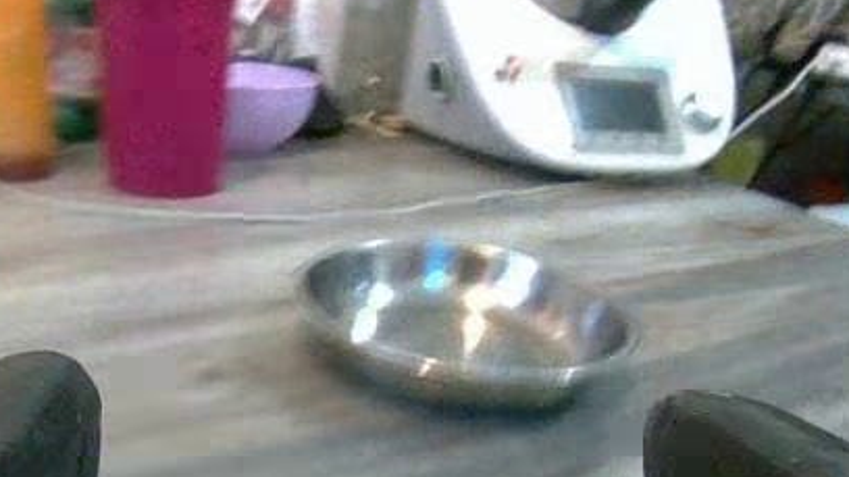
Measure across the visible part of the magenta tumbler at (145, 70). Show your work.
Physical span ≈ 7.9 cm
Opposite edges: (104, 66), (222, 78)
Apparent span = √((222 - 104)² + (78 - 66)²) = 119 px
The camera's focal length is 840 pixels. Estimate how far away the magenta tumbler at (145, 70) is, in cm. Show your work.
Distance = focal length × physical span / apparent span = 840 × 7.9 / 119 = 55.8 cm
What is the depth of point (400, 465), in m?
0.312
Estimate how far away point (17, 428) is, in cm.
7.7
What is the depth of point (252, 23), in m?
0.814
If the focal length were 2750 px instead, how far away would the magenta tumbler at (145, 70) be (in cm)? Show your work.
Distance = focal length × physical span / apparent span = 2750 × 7.9 / 119 = 182.6 cm
